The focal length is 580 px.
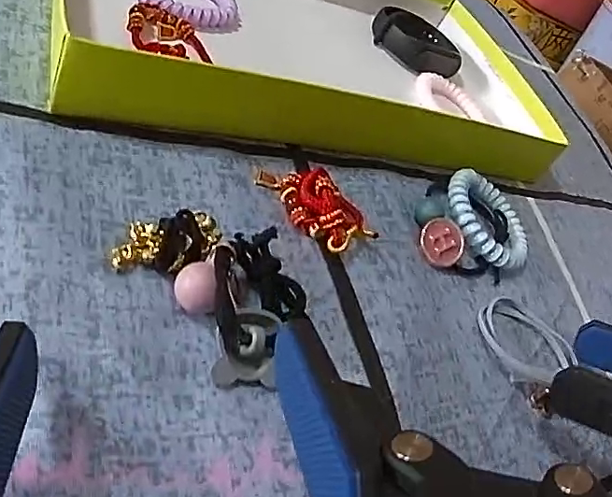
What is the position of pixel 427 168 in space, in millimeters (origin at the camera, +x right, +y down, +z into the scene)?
(59, -37, 272)

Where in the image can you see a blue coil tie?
(489, 234)

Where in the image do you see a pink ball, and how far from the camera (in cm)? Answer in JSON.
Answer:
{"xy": [199, 281], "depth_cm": 15.9}

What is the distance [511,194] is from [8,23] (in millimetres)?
264

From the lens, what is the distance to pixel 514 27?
51.2 centimetres

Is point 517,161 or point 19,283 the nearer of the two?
point 19,283

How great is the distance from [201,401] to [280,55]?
184 mm

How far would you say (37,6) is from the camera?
0.218m

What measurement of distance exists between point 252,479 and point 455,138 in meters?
0.180

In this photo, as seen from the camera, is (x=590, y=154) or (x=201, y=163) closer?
(x=201, y=163)

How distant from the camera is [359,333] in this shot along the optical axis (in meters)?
0.189

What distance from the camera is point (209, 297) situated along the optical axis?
0.525 feet

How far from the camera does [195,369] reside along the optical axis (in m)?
0.156

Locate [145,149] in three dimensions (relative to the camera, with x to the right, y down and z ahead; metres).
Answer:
(-0.056, -0.034, 0.194)

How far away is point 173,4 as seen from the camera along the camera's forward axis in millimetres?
244

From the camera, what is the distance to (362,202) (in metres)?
0.233

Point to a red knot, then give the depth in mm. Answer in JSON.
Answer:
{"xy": [316, 206], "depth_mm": 202}

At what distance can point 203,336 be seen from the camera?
0.537ft

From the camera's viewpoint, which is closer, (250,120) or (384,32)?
(250,120)

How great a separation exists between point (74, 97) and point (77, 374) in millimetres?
97
